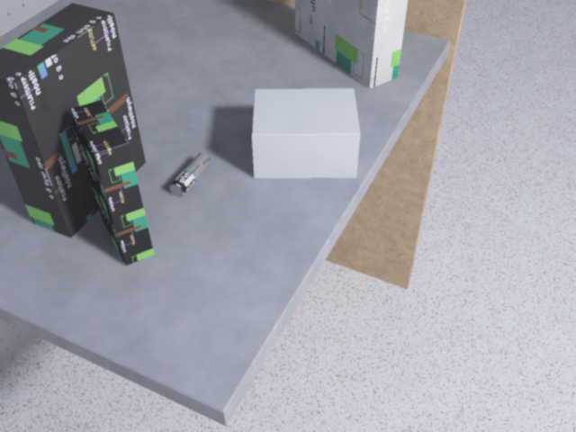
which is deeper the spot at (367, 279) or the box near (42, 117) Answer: The farther one is the spot at (367, 279).
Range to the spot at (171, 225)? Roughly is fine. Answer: 31 inches, roughly.
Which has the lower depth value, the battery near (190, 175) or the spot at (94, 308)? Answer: The closer one is the spot at (94, 308).
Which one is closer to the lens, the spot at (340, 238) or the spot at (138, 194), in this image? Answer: Should be the spot at (138, 194).
